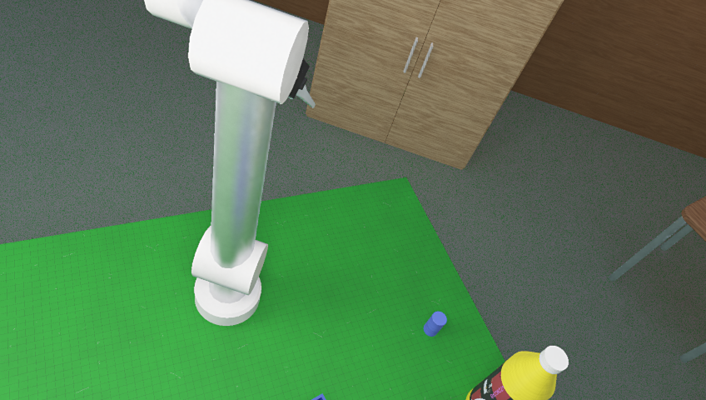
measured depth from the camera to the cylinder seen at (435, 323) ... 0.798 meters
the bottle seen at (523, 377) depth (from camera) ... 0.648 meters
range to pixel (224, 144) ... 0.507 meters
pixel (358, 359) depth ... 0.779 meters
